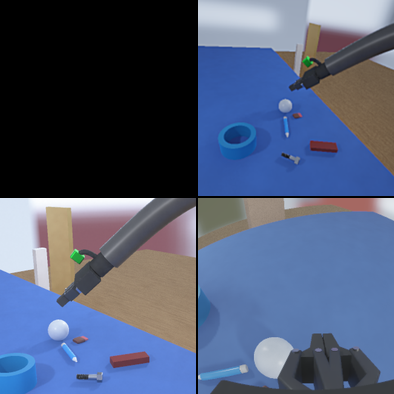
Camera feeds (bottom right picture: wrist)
| finger alignment to the marker at (223, 373) | left 14.2 centimetres, down 7.3 centimetres |
| the marker at (223, 373) along-axis distance ahead of gripper | 2.4 centimetres |
| tool tip to the ball at (271, 356) along axis | 1.5 centimetres |
| alignment offset from the gripper axis to the ball at (271, 356) | left 5.5 centimetres, down 2.5 centimetres |
